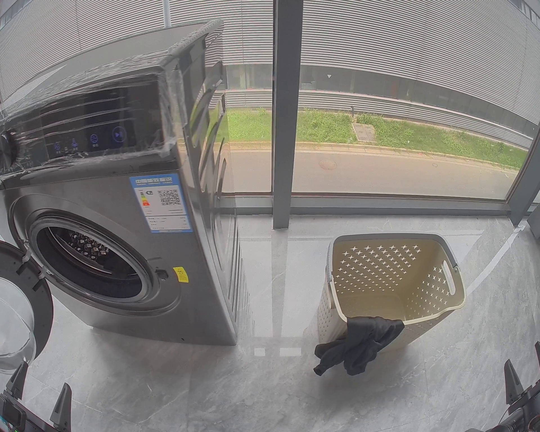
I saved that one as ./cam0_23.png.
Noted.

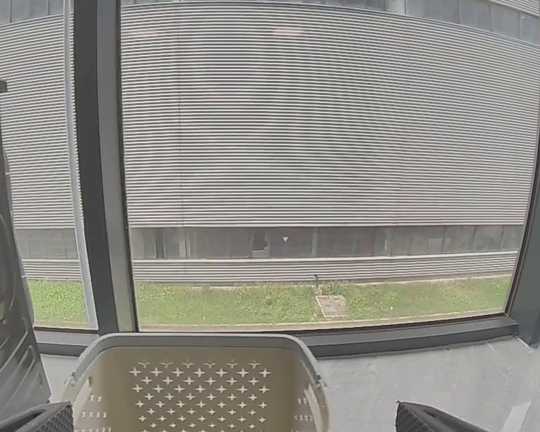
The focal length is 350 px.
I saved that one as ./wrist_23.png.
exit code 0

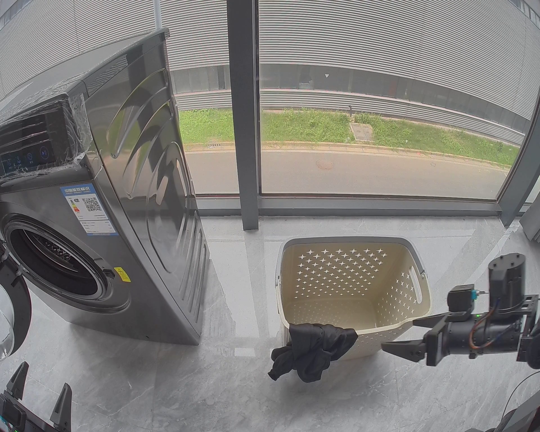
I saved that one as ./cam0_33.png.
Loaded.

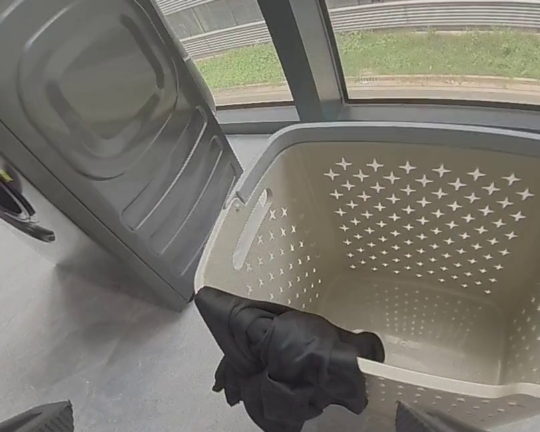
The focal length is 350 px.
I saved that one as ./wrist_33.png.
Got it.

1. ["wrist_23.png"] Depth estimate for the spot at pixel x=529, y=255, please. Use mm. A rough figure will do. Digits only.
1157
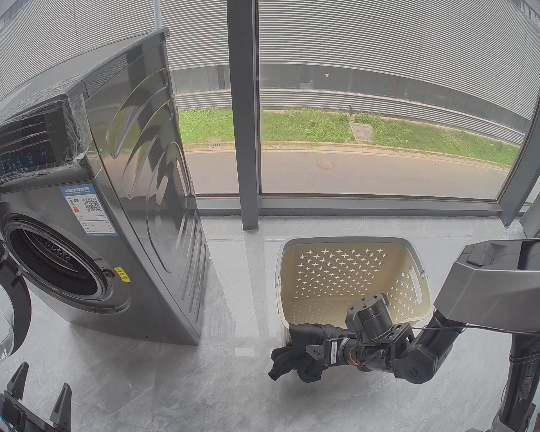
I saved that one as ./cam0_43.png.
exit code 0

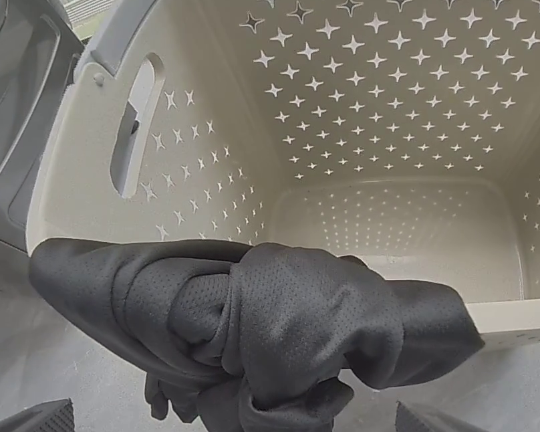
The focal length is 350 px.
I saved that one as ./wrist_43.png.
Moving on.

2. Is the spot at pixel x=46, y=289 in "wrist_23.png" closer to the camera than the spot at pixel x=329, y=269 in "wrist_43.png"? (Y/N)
N
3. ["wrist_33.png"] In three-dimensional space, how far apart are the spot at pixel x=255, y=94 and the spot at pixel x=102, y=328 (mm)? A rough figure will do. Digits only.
769
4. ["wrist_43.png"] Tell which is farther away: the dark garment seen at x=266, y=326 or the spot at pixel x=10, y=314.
spot at pixel x=10, y=314
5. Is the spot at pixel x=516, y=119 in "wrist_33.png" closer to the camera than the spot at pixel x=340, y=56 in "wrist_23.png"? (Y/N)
Y
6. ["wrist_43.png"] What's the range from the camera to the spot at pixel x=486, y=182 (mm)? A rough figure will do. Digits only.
433
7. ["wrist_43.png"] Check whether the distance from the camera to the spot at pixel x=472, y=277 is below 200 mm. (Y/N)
N
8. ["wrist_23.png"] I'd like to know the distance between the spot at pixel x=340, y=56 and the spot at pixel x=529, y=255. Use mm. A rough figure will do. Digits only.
1003
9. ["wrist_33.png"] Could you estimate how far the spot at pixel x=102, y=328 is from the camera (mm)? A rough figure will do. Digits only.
769
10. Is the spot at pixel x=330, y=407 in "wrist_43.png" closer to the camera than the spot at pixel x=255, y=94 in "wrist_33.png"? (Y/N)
Y
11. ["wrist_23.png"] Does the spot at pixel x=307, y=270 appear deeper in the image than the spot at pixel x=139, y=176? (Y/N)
Y
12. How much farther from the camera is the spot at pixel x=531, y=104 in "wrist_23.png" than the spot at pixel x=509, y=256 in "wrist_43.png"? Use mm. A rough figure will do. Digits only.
635
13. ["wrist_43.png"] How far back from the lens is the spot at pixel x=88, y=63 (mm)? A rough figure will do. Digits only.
170
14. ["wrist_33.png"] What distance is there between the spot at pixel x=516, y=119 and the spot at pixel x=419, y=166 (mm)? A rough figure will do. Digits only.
520
